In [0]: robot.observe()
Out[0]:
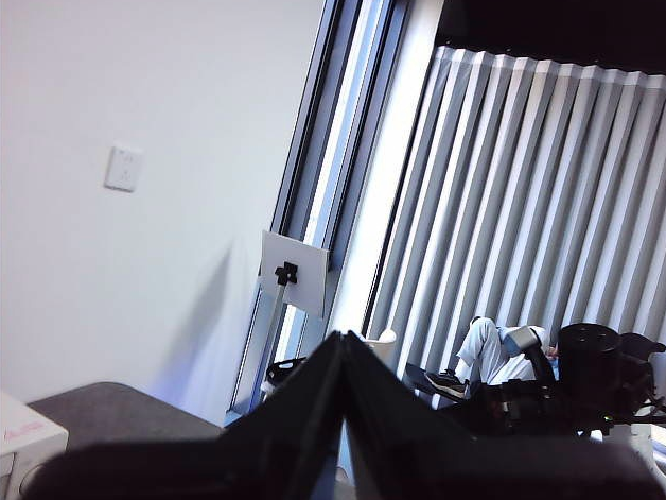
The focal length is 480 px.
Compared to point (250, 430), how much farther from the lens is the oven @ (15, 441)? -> 0.45 meters.
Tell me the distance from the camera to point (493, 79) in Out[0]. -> 2.88 meters.
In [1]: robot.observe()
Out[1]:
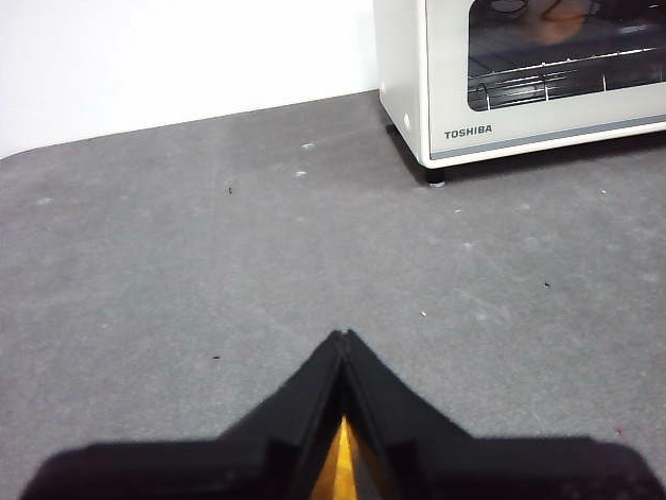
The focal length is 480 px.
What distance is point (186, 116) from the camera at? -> 0.73 meters.
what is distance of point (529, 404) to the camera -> 0.24 meters.
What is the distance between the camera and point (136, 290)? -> 0.37 meters.
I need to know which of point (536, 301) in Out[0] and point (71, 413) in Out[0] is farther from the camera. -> Point (536, 301) in Out[0].
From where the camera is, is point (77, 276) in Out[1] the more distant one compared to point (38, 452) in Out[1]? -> Yes.
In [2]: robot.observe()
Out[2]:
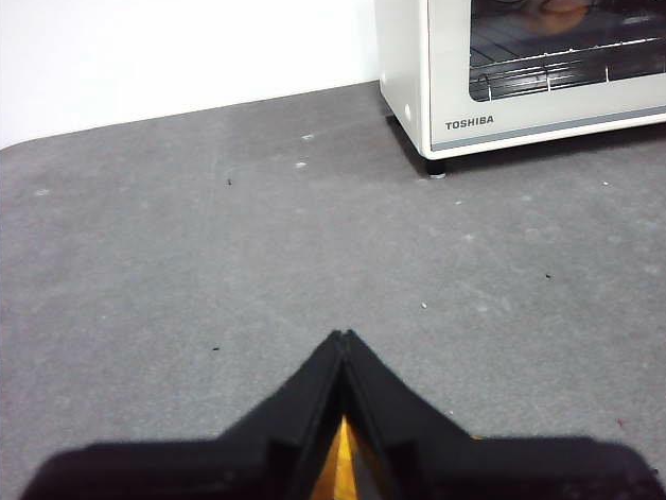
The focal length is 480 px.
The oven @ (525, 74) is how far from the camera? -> 0.39 meters.
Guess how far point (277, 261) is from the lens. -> 0.37 meters.
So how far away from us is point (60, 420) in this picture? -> 0.27 meters.
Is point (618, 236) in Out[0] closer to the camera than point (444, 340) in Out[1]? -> No.
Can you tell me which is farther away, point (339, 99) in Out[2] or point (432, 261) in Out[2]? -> Point (339, 99) in Out[2].
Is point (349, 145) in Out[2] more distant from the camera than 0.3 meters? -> Yes.
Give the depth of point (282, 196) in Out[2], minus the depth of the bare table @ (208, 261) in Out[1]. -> 0.06 meters.
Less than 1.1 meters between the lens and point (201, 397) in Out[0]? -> No.
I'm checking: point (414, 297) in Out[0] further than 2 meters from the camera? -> Yes.
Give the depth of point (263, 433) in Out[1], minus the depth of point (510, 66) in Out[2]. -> -0.30 meters.
